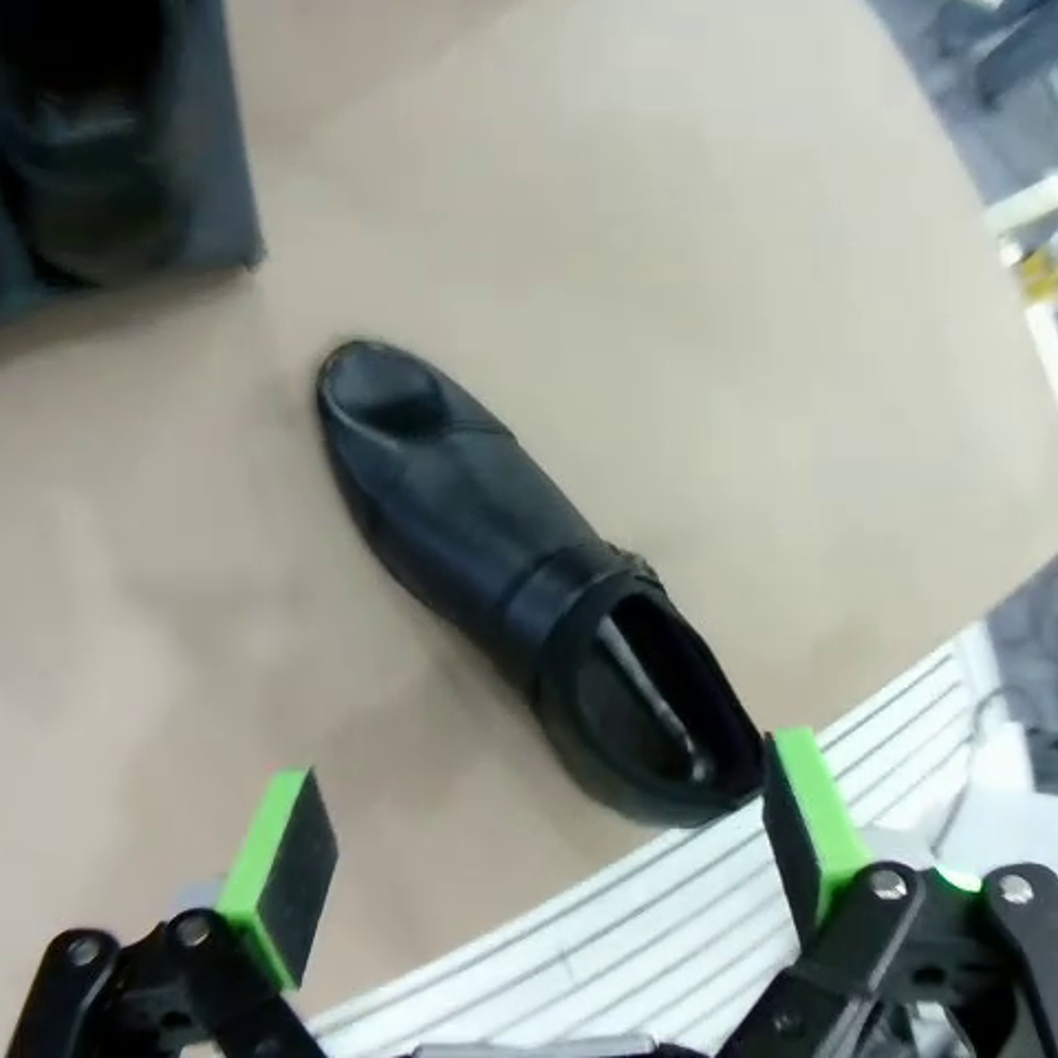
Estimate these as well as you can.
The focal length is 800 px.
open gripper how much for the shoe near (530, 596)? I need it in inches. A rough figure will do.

about 3 inches

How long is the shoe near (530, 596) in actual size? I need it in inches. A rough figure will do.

about 11 inches

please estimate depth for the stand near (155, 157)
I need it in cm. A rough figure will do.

about 21 centimetres

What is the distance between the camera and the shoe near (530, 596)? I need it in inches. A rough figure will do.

about 12 inches

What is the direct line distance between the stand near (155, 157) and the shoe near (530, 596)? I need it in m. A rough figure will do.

about 0.21 metres

